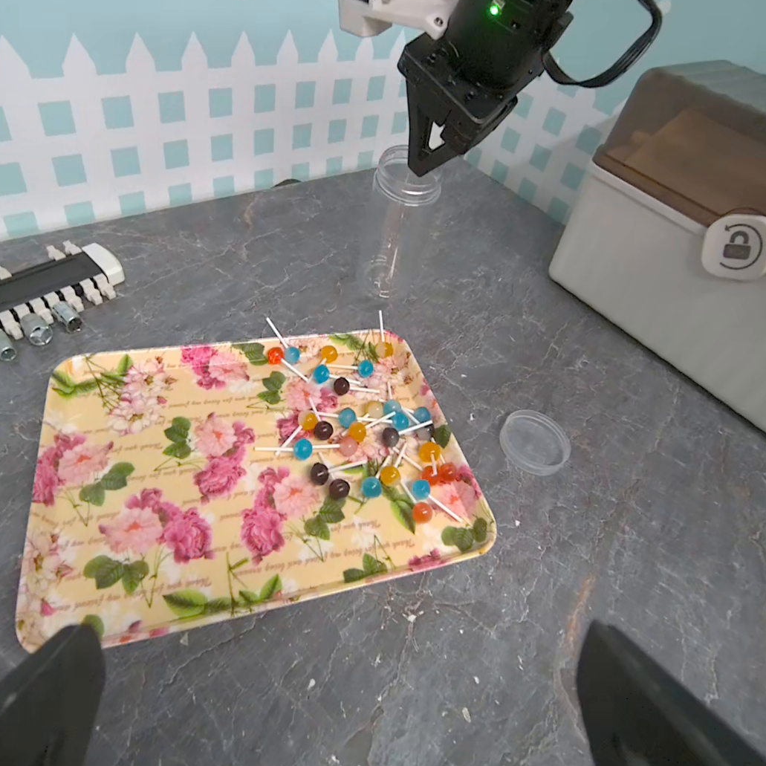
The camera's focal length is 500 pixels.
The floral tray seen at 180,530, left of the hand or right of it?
The answer is left.
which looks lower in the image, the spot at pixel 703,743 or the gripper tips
In the image, the spot at pixel 703,743 appears lower than the gripper tips.
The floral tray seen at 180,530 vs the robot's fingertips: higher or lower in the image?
In the image, the floral tray seen at 180,530 appears higher than the robot's fingertips.
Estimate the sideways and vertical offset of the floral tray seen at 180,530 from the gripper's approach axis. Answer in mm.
Move the gripper 99 millimetres to the left and 142 millimetres down.
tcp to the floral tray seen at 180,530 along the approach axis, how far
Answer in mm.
182 millimetres in the pointing direction.
